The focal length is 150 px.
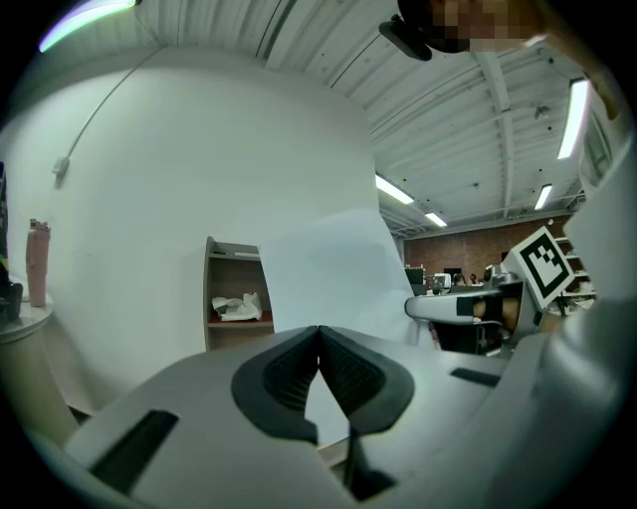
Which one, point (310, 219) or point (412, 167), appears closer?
point (310, 219)

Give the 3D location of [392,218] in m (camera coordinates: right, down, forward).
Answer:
(2.015, -0.986, 3.773)

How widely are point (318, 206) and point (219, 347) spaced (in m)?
0.785

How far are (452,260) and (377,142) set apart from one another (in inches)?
174.18

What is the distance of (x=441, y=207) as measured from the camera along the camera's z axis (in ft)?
9.970

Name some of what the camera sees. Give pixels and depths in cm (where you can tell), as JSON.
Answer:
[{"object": "crumpled white wad", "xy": [238, 307], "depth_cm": 43.4}, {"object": "pink bottle", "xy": [38, 260]}]

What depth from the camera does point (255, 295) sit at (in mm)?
479

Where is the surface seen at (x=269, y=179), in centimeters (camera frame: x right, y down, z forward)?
(-22.8, -35.0, 63.8)

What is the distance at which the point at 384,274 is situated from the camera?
182 millimetres

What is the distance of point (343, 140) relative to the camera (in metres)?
0.925

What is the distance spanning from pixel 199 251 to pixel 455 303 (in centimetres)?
69.0

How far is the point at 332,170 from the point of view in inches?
32.99

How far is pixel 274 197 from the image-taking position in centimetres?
64.6

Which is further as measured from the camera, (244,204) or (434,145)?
(434,145)

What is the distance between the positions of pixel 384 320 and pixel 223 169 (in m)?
0.757

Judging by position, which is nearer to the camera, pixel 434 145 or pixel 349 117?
pixel 349 117

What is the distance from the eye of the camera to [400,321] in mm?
158

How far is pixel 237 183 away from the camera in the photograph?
56.4cm
